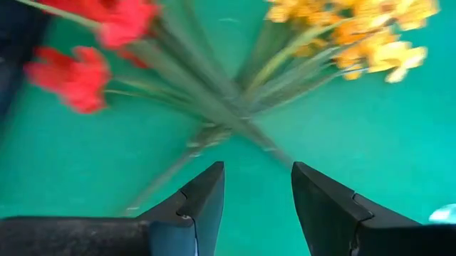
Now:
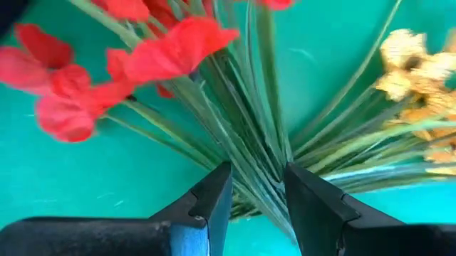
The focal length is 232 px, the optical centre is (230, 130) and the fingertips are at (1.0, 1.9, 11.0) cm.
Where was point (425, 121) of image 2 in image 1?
[310, 32]
